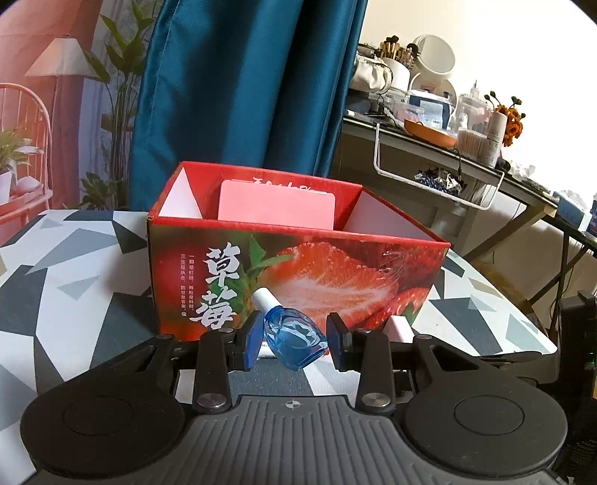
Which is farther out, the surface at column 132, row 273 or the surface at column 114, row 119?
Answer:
the surface at column 114, row 119
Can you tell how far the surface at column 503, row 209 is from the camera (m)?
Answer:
approximately 1.027 metres
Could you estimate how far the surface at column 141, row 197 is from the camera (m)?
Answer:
approximately 0.485 metres
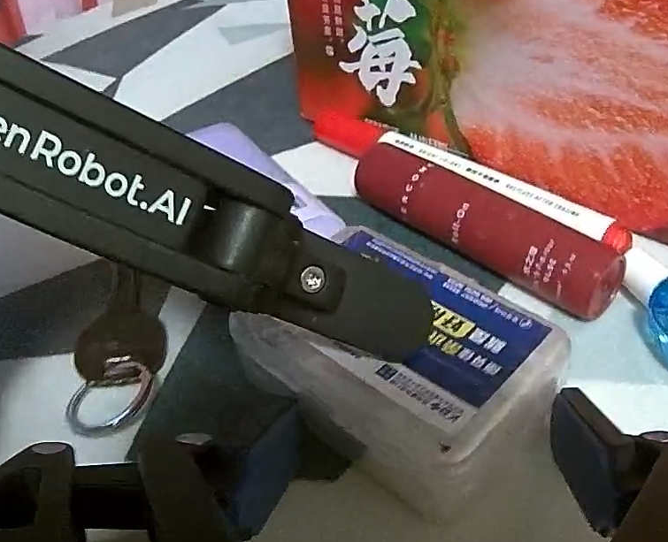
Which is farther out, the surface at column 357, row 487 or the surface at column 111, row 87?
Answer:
the surface at column 111, row 87
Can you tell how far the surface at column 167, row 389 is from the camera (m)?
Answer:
approximately 0.189 metres
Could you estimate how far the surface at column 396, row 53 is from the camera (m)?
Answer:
approximately 0.245 metres
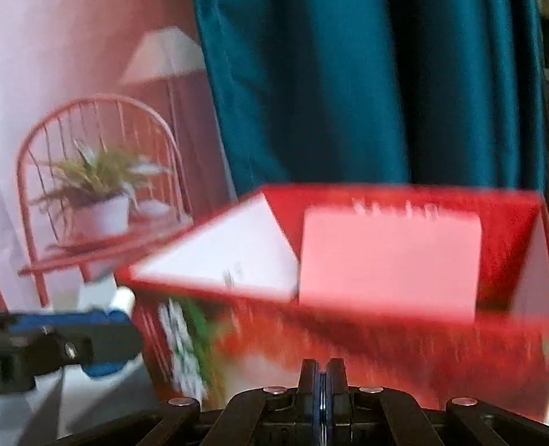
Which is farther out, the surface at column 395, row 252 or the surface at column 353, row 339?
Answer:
the surface at column 395, row 252
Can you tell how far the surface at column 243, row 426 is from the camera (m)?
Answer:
approximately 0.076 metres
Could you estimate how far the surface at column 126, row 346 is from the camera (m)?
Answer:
approximately 0.175 metres
